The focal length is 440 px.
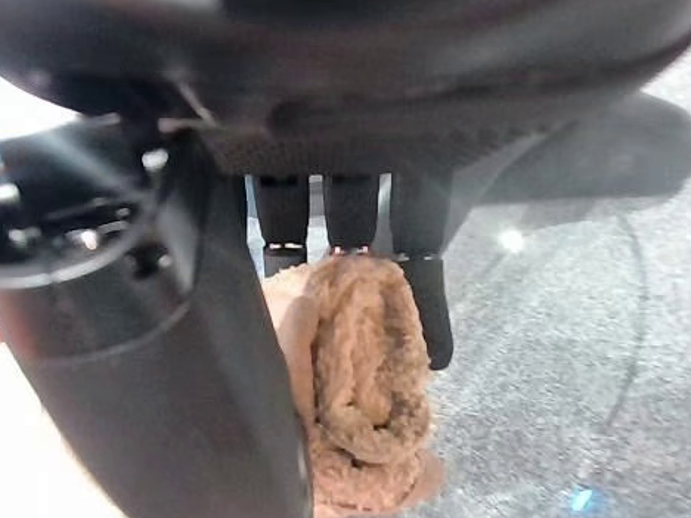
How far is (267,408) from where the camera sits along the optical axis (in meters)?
0.081

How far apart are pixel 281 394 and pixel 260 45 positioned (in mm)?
62

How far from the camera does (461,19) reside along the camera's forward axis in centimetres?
4.7

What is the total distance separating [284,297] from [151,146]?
0.183 ft

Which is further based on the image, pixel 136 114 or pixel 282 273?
pixel 282 273

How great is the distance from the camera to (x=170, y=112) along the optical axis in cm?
5.7

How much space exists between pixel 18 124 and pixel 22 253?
0.016 meters

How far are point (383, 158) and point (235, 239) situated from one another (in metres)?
0.029

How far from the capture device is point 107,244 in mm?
54

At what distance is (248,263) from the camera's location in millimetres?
78

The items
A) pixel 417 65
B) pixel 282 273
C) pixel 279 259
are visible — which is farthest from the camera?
pixel 279 259

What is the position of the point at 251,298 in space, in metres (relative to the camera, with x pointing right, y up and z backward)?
(-0.016, -0.007, -0.076)

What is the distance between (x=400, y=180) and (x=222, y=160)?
50 mm

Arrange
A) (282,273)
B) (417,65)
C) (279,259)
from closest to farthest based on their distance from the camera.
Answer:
(417,65) → (282,273) → (279,259)

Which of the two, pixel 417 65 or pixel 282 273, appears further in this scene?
pixel 282 273

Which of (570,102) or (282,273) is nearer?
(570,102)

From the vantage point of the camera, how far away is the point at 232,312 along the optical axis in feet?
0.231

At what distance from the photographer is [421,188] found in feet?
0.377

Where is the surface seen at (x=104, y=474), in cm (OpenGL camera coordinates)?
(-4.1, -3.6, -7.0)

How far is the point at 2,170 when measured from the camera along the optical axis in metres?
0.058

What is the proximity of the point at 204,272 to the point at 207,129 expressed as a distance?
0.79 inches

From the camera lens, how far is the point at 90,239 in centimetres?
5.8

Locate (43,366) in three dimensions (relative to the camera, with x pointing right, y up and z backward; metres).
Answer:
(-0.042, -0.015, -0.058)
